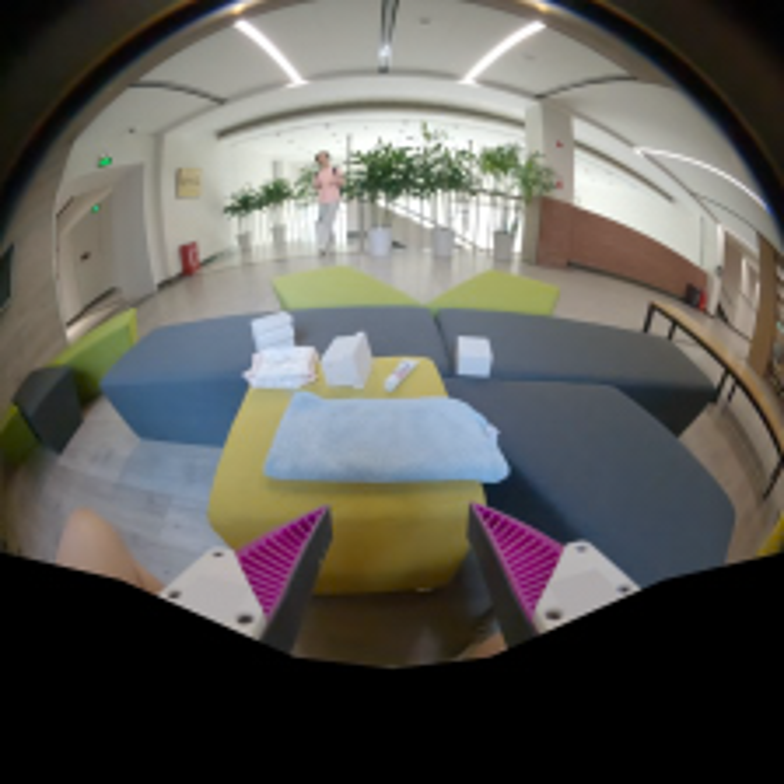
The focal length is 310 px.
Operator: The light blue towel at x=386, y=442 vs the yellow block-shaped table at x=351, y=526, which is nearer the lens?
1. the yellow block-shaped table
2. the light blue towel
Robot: 1.
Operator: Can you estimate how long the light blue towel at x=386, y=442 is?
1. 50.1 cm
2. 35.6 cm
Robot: 2.
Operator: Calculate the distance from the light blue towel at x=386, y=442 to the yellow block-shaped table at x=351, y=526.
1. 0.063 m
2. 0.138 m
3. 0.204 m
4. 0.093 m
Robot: 2.
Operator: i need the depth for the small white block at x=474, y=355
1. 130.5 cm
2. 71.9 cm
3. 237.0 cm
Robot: 2.
